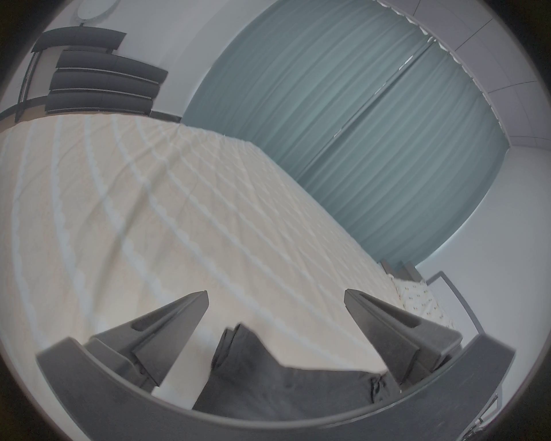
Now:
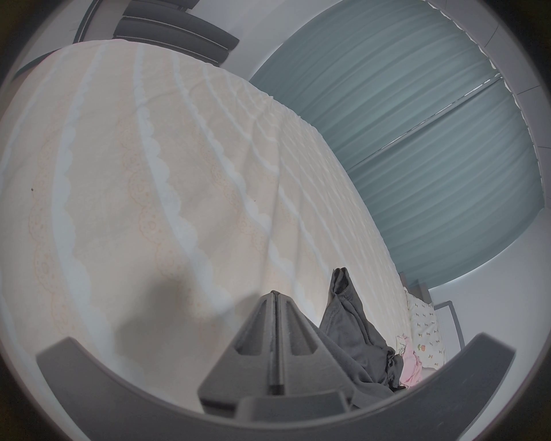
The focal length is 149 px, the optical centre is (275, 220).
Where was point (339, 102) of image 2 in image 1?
[275, 110]
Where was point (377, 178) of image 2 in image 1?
[330, 175]
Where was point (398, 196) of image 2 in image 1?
[356, 187]
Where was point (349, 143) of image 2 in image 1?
[293, 148]
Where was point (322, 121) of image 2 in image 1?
[262, 132]
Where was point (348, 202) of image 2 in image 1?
[285, 213]
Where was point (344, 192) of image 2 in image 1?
[280, 203]
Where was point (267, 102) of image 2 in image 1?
[169, 132]
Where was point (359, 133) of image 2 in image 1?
[301, 135]
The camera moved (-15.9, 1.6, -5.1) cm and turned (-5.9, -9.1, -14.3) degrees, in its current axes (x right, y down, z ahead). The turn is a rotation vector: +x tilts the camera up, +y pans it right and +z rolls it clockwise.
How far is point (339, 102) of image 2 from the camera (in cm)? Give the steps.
Same point in image 1: (275, 110)
Lens distortion: too large to triangulate
Depth by eye: about 114.8 cm
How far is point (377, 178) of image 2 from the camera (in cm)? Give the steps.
Same point in image 1: (330, 175)
Lens distortion: too large to triangulate
Depth by eye: about 119.6 cm
